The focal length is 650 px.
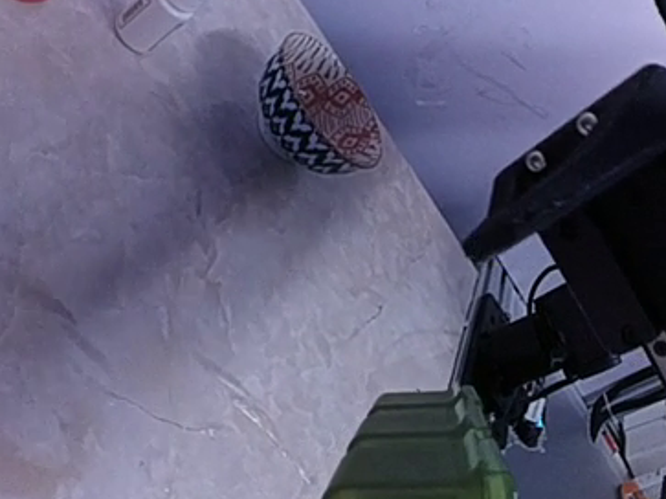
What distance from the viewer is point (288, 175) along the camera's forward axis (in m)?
0.48

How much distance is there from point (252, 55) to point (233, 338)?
26.8 cm

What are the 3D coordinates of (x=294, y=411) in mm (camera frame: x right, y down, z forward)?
(-23, 93, 367)

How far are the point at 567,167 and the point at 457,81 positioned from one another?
594 millimetres

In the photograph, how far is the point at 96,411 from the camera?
0.857ft

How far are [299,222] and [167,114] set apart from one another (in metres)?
0.13

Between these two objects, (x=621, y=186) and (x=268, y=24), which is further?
(x=268, y=24)

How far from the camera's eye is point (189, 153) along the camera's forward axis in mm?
398

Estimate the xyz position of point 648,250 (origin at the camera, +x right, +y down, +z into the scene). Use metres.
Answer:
(0.095, 0.000, 0.181)

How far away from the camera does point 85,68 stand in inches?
13.71

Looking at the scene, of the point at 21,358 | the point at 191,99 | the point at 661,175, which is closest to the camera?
the point at 661,175

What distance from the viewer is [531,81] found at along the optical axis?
27.54 inches

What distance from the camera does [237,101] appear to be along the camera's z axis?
471 millimetres

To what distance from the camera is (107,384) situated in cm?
27.3

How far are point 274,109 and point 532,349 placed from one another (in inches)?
12.65

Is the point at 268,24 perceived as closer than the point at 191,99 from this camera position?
No

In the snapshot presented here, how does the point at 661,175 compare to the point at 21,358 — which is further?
the point at 21,358

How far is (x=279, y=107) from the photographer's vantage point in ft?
1.42

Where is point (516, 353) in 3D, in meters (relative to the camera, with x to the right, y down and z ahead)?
(0.169, 0.097, 0.580)

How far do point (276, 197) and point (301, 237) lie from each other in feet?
0.11

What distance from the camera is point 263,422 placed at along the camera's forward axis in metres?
0.34

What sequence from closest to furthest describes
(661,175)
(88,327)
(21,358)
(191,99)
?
1. (661,175)
2. (21,358)
3. (88,327)
4. (191,99)

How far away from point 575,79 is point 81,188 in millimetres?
569
